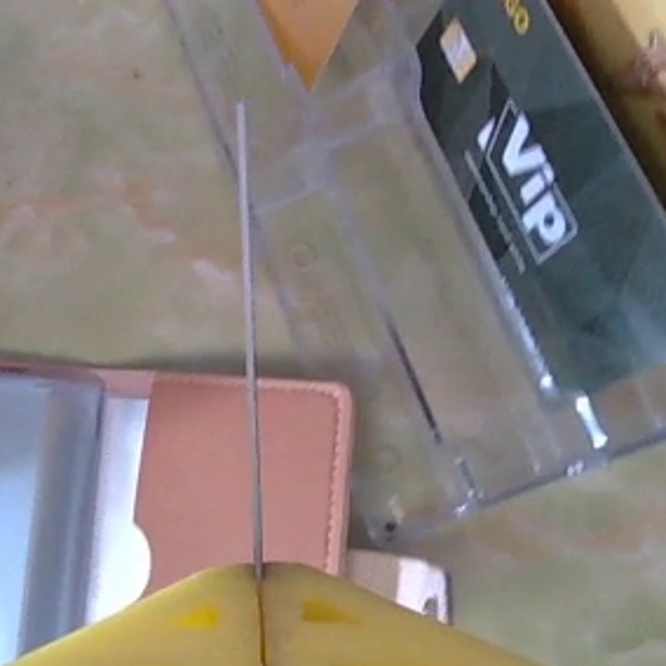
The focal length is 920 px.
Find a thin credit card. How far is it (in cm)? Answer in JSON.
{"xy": [594, 261], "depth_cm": 17.2}
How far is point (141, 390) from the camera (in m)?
0.265
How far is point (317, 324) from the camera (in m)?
0.259
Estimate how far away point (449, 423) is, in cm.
24.3
